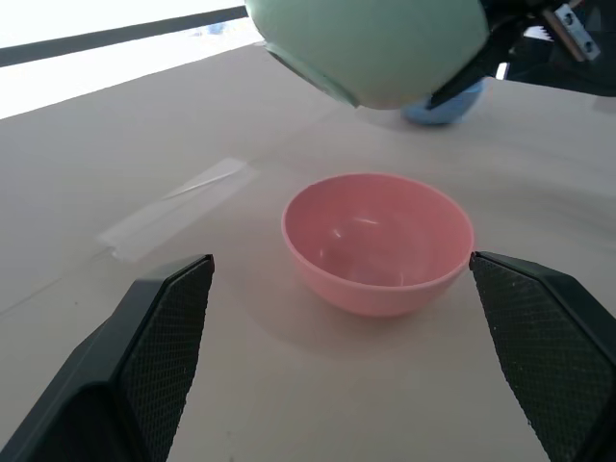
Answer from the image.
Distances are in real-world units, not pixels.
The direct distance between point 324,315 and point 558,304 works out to 20.3cm.
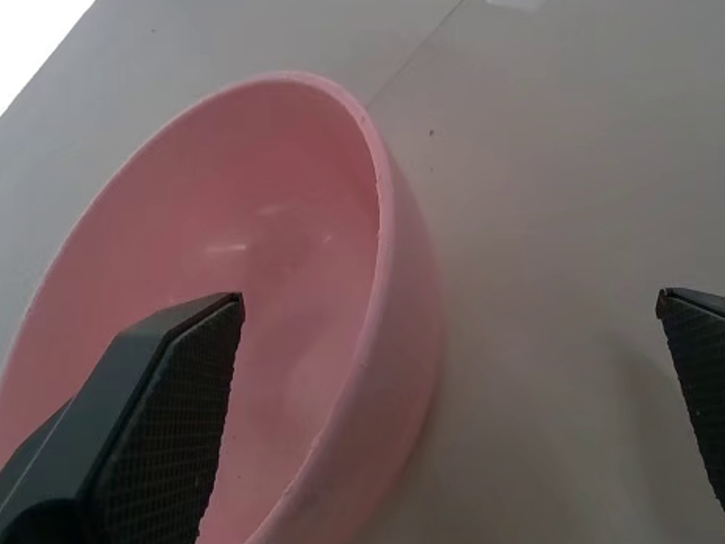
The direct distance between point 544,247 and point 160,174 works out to 12.0cm.
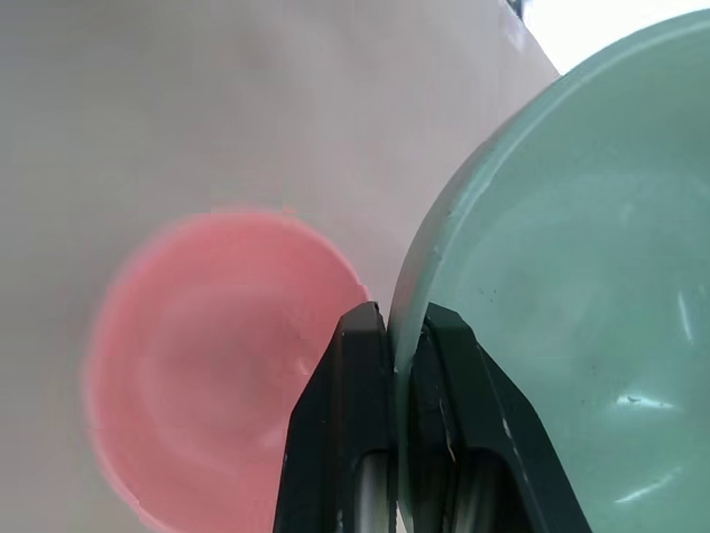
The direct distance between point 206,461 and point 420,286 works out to 17.6cm.
